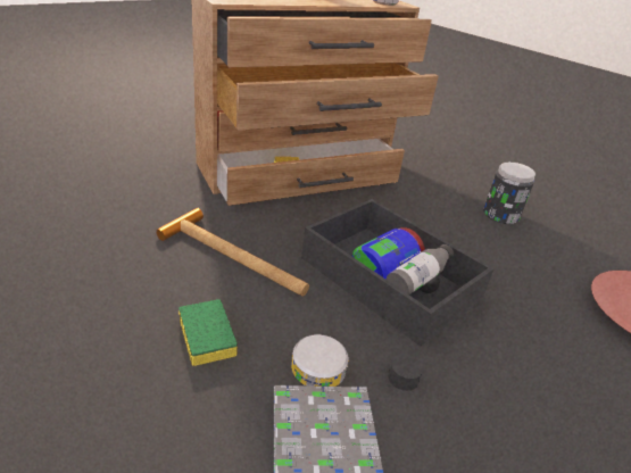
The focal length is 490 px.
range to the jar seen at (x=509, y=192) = 45.7 in
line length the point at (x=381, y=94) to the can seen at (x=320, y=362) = 23.8 in
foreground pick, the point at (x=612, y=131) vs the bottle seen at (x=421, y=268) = The bottle seen at (x=421, y=268)
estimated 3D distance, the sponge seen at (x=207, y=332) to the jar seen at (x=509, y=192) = 30.4 in
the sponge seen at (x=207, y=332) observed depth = 30.7 in
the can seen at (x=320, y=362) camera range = 29.4 in
